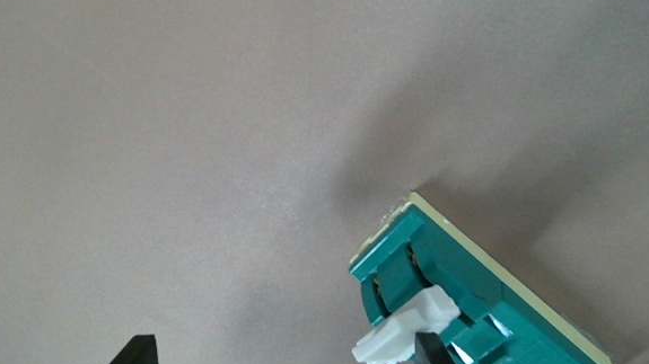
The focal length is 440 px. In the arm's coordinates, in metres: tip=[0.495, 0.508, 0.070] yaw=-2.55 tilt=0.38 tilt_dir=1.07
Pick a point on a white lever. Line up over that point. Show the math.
White lever: pixel (402, 336)
Spot straight below the gripper: (339, 258)
Error right in the image ≈ 0.040 m
Error up in the image ≈ -0.003 m
Image right, in the arm's axes = (cos(yaw), sin(yaw)) = (cos(-2.55), sin(-2.55)) = (-0.830, -0.558)
Image up, in the arm's axes = (-sin(yaw), cos(yaw)) = (0.558, -0.830)
Move = error right · image right + error up · image up = 0.040 · (-0.830, -0.558) + (-0.003) · (0.558, -0.830) = (-0.035, -0.020) m
New position = tip + move = (0.495, 0.508) + (-0.035, -0.020) = (0.460, 0.488) m
Distance to move = √((-0.035)² + (-0.020)²) = 0.040 m
Lined up before moving (within 0.02 m)? 0.040 ≥ 0.02, so no
